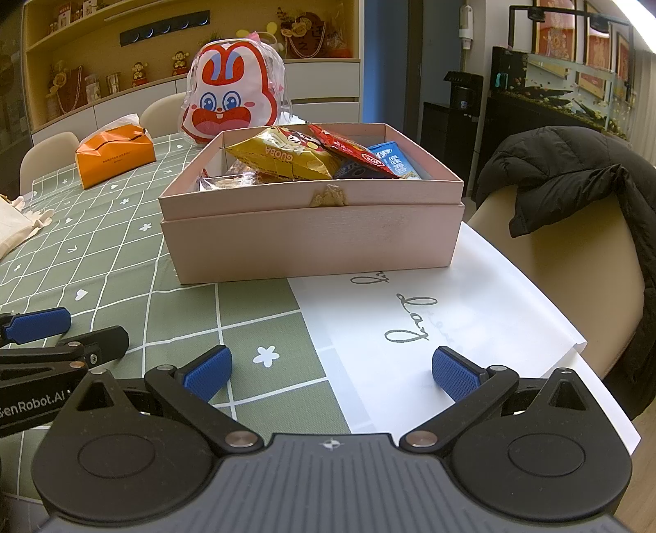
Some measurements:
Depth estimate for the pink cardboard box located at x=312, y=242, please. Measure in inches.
7.5 inches
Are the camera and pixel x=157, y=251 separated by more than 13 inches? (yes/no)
No
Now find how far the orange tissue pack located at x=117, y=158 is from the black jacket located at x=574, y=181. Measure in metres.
0.764 metres
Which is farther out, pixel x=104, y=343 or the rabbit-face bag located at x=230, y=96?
The rabbit-face bag located at x=230, y=96
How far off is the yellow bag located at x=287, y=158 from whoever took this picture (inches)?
7.8 inches
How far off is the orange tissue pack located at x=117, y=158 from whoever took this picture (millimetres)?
414 millimetres
